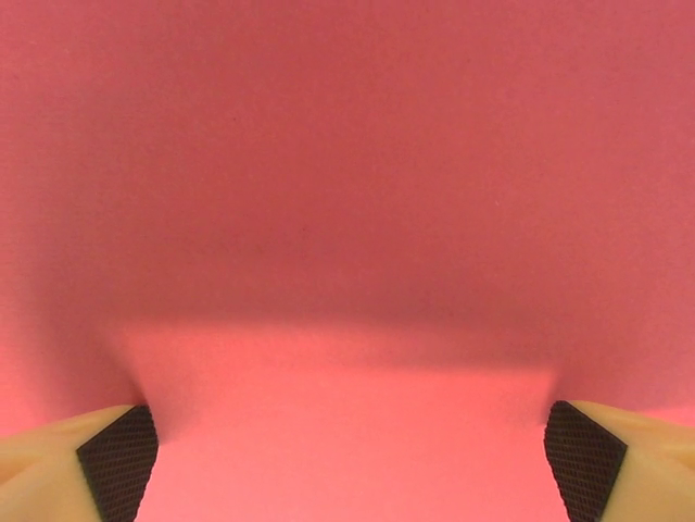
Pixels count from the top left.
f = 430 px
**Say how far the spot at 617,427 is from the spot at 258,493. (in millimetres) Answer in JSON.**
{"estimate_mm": 81}

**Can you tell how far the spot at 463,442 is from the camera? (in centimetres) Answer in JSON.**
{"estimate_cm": 10.0}

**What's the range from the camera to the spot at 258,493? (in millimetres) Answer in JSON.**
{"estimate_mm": 105}

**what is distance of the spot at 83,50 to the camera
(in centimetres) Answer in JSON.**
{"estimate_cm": 6.3}

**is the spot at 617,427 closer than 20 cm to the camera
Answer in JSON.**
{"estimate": true}

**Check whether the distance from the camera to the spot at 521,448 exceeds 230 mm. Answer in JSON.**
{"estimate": false}

